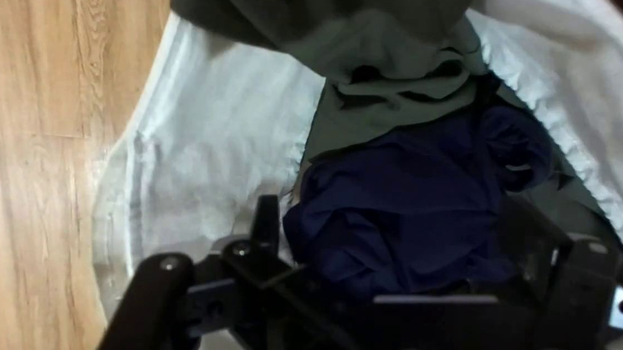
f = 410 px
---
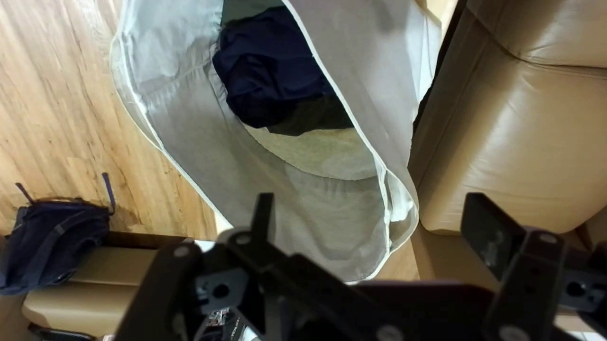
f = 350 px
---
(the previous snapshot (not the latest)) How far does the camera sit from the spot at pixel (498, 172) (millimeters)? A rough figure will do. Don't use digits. three hundred thirty-nine millimetres
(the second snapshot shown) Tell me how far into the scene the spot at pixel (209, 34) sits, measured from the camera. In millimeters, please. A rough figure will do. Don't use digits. five hundred millimetres
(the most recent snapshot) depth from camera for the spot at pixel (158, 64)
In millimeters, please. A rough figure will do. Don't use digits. three hundred ninety-nine millimetres
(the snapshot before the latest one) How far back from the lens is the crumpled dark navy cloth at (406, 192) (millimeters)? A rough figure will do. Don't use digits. three hundred fifty millimetres
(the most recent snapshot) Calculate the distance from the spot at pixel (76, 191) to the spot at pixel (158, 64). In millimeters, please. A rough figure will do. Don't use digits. one thousand four hundred five millimetres
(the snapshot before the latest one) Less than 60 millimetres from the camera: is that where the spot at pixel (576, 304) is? no
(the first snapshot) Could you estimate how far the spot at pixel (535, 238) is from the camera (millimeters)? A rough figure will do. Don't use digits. one hundred thirty-five millimetres
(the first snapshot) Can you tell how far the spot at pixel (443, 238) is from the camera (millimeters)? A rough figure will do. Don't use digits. three hundred sixty-one millimetres
